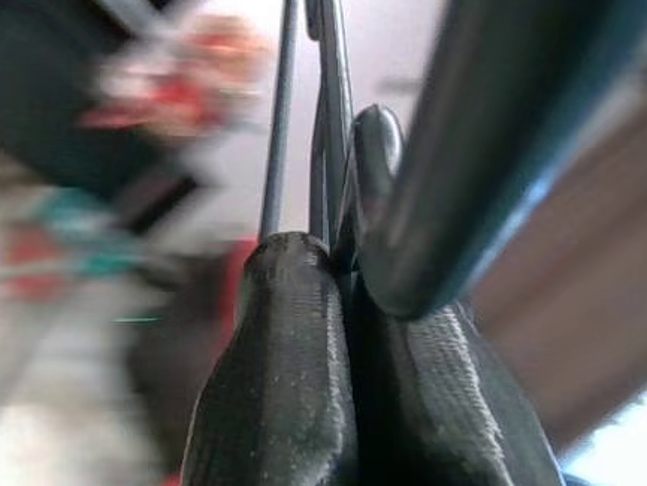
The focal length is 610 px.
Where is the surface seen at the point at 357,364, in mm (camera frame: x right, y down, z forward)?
(4, 14, 71)

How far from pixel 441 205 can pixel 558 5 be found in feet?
0.07

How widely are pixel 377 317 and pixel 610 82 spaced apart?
3.4 centimetres

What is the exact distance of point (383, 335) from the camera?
0.224ft

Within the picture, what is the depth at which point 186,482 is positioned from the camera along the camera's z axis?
5.8cm

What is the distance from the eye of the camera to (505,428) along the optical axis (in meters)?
0.06

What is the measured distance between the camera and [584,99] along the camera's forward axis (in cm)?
5.2

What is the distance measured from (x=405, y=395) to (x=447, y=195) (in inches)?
0.81

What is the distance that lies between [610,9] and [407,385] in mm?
39

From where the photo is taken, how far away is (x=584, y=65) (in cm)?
5.0

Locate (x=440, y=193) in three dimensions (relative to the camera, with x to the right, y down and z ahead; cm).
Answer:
(1.2, -0.5, 6.2)

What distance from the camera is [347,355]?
68 millimetres

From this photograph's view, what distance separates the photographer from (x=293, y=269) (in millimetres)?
76

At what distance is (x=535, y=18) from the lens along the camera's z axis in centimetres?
4.8

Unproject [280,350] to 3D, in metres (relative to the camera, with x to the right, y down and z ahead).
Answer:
(-0.005, 0.011, 0.064)

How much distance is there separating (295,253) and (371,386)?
0.02 metres

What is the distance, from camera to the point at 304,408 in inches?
2.34
